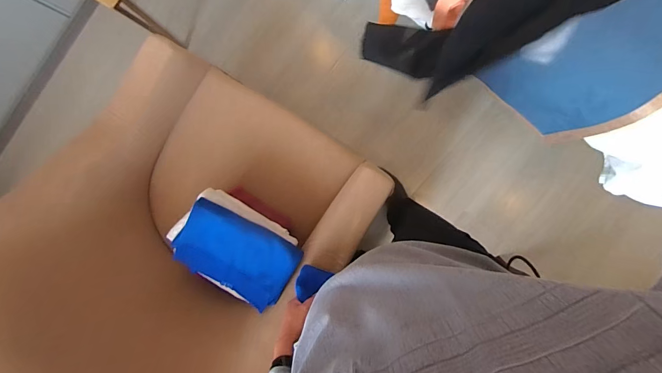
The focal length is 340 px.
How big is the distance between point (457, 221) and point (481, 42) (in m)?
0.856

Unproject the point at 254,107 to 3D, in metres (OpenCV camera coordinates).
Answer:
(-0.230, -0.238, 1.010)

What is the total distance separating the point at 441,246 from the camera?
499mm

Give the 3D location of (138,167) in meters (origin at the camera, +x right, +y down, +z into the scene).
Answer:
(-0.562, -0.055, 0.979)

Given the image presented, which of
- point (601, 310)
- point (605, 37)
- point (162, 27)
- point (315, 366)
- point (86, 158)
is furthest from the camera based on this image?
point (162, 27)

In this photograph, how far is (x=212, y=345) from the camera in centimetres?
89.8

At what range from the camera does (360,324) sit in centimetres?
35.8

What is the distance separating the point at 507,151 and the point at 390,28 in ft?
2.782

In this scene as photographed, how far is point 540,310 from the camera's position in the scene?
259mm

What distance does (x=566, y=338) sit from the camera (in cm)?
23.4

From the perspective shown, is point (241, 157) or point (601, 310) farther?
point (241, 157)

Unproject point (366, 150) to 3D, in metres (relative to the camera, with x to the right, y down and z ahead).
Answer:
(0.154, -0.155, 1.474)

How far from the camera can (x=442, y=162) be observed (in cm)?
145.6

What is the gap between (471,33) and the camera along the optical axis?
68.8cm

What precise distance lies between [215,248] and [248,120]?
0.391 m

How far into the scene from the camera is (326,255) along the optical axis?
2.824ft

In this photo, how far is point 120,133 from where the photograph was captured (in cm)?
91.6

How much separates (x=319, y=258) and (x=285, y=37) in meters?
1.057

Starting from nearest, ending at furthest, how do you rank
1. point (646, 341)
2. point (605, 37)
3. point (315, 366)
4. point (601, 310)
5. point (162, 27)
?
point (646, 341), point (601, 310), point (315, 366), point (605, 37), point (162, 27)

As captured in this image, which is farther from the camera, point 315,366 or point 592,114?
point 592,114

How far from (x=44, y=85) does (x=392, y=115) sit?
164.4cm

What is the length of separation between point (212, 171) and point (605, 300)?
976 mm
